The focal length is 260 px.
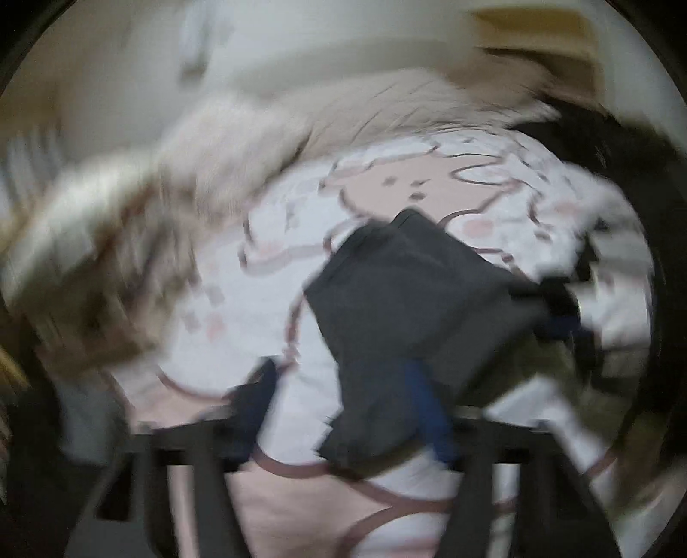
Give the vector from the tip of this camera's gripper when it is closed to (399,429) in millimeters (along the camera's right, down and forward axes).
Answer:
(37, 49, 17)

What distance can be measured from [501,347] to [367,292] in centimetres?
12.7

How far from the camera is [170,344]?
276 millimetres

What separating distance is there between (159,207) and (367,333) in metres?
0.432

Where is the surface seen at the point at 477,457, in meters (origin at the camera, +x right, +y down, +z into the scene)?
(0.037, 0.044, 0.054)

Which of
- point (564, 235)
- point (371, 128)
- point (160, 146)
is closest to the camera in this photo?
point (564, 235)

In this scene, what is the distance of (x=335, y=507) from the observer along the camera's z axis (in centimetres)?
12.4

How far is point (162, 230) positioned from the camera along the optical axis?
0.382m

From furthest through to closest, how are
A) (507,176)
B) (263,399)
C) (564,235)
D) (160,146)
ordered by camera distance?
(160,146)
(507,176)
(564,235)
(263,399)

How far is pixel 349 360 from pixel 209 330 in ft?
0.594

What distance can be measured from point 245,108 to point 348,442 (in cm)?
79.4

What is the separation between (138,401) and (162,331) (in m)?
0.104

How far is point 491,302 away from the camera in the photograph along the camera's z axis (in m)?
0.165

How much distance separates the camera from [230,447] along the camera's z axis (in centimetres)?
6.5

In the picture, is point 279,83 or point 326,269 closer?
point 326,269

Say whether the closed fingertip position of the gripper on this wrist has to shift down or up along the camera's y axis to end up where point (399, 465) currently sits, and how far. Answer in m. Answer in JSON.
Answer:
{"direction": "down", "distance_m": 0.073}

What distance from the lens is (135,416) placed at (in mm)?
195

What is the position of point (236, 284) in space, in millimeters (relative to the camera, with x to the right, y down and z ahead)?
(-142, -14, 340)

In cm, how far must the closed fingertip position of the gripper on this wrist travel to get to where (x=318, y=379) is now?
8.3

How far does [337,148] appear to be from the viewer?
0.649 metres

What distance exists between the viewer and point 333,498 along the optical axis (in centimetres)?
12.9

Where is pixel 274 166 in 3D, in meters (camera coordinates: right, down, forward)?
(-0.168, -0.327, 0.601)

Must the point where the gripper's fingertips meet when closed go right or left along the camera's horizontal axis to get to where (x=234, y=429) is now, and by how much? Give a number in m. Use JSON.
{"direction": "left", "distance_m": 0.034}

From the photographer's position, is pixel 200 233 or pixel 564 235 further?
pixel 200 233

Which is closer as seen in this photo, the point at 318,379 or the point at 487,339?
the point at 487,339

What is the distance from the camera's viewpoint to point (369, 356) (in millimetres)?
196

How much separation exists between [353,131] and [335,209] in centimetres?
40.4
